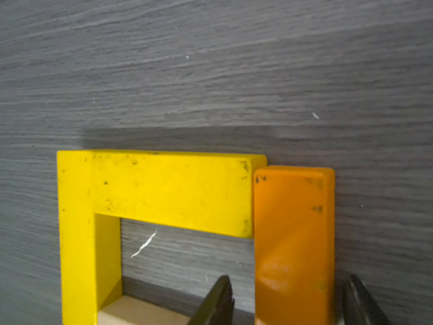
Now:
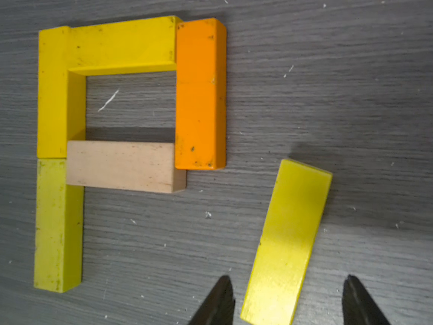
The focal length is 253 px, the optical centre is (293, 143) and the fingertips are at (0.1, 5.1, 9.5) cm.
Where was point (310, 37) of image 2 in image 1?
out of view
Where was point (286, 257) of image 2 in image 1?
out of view
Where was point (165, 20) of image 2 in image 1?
[234, 164]
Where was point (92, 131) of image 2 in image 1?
[127, 284]
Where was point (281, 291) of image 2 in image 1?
out of view
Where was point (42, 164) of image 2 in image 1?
out of view
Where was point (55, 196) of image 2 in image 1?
out of view
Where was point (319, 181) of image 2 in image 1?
out of view
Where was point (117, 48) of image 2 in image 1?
[159, 195]
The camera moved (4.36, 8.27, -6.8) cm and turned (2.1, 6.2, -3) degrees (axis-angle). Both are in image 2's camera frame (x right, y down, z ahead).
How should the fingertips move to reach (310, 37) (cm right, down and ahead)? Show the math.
Match in image 1: out of view, so can't triangulate
Estimated depth: about 15.5 cm
Right of the camera: about 1.0 cm
Down from the camera: about -6.1 cm
Offset = (right, down, depth) - fingertips = (1.0, -6.1, 15.5) - (0.1, 5.1, 9.5) = (0.9, -11.2, 6.0) cm
Between the fingers? no
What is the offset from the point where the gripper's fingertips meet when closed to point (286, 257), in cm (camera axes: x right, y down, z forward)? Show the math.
Match in image 1: out of view, so can't triangulate
Estimated depth: about 13.8 cm
Right of the camera: about -0.4 cm
Down from the camera: about 5.8 cm
Offset = (right, down, depth) - fingertips = (-0.4, 5.8, 13.8) - (0.1, 5.1, 9.5) = (-0.5, 0.7, 4.3) cm
Between the fingers? no
